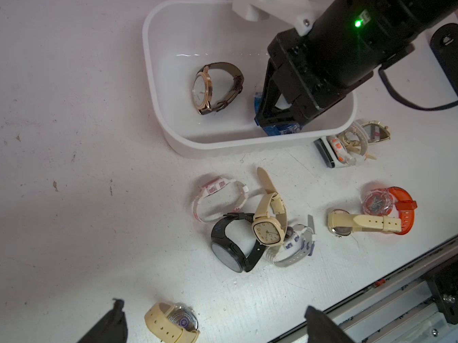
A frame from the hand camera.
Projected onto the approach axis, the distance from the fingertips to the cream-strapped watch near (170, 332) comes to 0.054 meters.
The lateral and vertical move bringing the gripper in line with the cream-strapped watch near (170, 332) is 0.034 meters to the left and 0.087 meters down.
